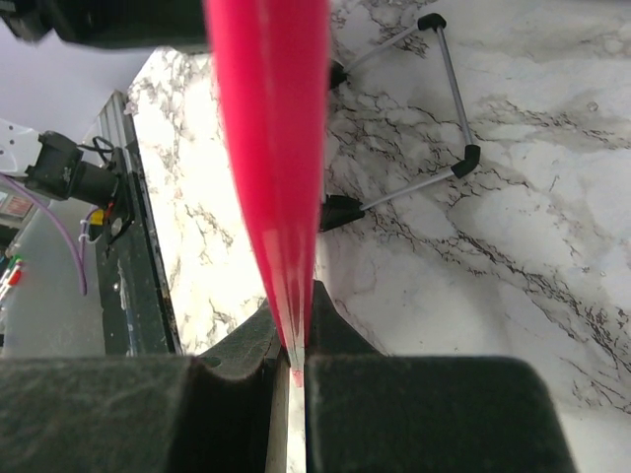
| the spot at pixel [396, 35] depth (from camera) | 34.7 cm. |
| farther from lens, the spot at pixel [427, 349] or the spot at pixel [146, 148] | The spot at pixel [146, 148]. |
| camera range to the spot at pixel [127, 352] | 48.7 cm. |
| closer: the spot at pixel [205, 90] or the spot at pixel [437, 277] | The spot at pixel [437, 277]. |
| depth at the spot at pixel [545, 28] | 26.6 cm. |
